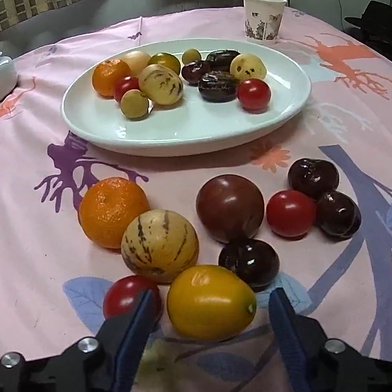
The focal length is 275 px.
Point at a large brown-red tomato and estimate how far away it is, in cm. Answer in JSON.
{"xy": [230, 207], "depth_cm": 14.9}
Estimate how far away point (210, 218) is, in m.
0.15
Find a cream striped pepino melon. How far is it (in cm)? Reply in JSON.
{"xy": [160, 245], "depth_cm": 12.8}
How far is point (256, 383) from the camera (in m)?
0.12
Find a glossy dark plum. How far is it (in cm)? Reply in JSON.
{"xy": [249, 262], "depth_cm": 13.5}
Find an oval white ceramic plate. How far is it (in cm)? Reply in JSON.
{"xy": [193, 129], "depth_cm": 22.9}
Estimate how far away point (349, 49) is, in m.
0.35
